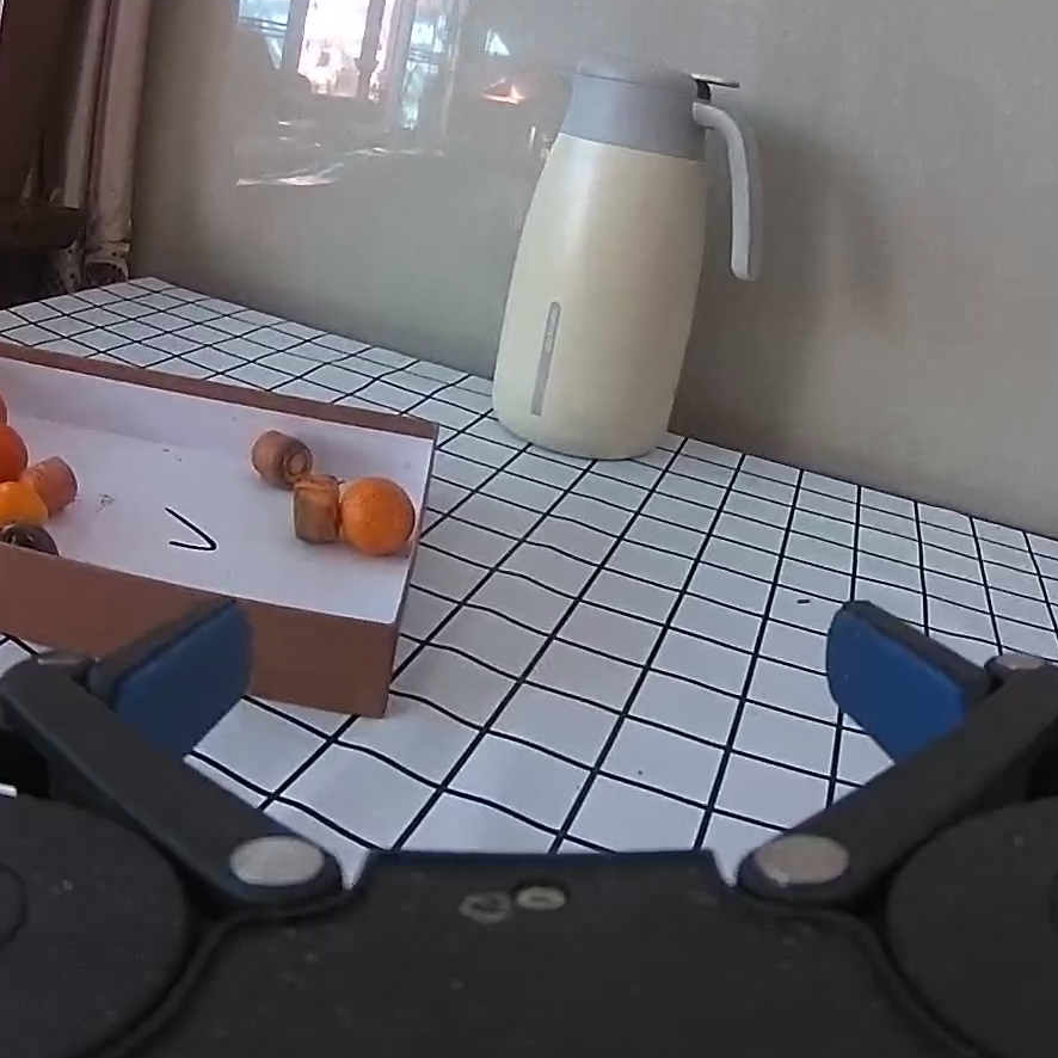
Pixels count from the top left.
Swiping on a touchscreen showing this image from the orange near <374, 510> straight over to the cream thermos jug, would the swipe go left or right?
Right

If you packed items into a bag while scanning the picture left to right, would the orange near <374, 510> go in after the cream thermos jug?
No

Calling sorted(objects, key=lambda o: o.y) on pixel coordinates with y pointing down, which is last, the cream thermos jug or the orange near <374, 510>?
The orange

